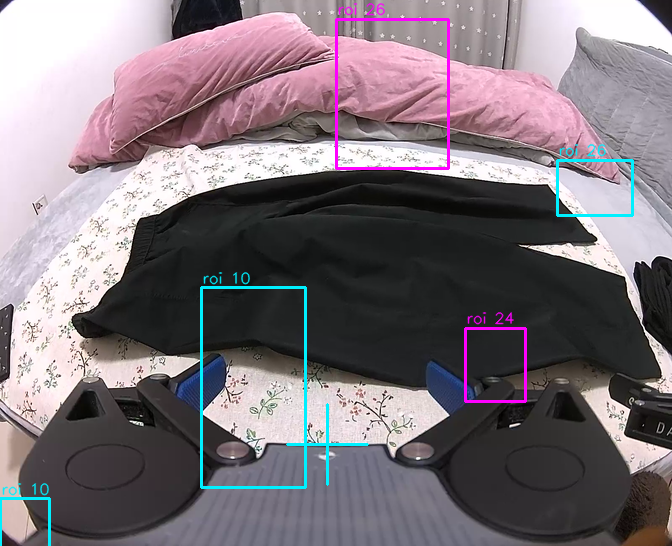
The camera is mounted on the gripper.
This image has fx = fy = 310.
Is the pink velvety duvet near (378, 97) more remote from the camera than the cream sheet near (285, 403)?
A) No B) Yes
B

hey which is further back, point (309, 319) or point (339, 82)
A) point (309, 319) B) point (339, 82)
B

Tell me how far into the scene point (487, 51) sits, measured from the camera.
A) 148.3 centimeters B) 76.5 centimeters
A

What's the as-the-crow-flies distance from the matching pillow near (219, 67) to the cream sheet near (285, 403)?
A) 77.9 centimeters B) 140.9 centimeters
A

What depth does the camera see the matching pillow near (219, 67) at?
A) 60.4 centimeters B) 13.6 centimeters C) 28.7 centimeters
A

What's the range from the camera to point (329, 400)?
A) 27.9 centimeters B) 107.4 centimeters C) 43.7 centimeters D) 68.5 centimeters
A

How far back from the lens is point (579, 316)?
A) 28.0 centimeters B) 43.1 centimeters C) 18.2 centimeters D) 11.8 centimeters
A

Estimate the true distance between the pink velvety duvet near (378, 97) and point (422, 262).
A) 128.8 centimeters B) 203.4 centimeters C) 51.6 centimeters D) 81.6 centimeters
C

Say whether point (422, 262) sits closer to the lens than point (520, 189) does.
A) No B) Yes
B

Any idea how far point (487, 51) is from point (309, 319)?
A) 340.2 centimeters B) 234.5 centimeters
B

